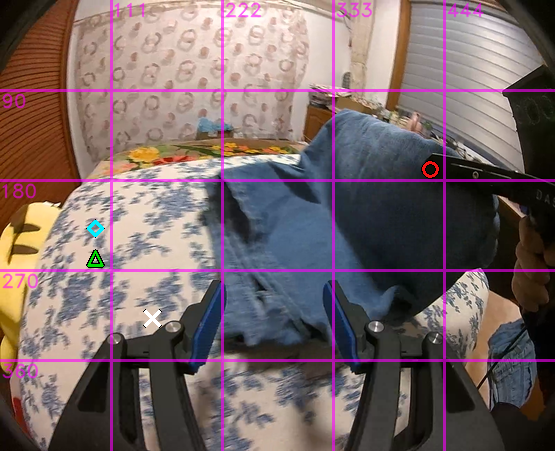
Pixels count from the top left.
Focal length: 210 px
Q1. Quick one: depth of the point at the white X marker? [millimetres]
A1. 152 millimetres

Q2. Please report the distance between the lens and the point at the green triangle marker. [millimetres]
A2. 183 millimetres

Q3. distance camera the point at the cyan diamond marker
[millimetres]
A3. 219 millimetres

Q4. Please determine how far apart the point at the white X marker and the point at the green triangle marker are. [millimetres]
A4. 118 millimetres

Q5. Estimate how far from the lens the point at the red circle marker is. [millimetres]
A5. 123 millimetres

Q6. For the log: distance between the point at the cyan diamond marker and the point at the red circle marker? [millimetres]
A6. 382 millimetres

